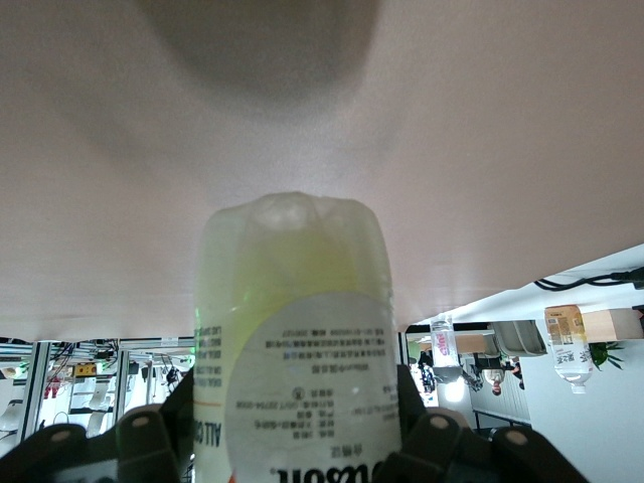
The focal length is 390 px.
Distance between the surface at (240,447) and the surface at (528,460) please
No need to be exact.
approx. 7 cm
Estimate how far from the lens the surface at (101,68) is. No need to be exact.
approx. 14 cm
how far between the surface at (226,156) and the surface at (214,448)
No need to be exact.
approx. 15 cm
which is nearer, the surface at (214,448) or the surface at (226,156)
the surface at (214,448)
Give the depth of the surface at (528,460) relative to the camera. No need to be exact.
approx. 9 cm
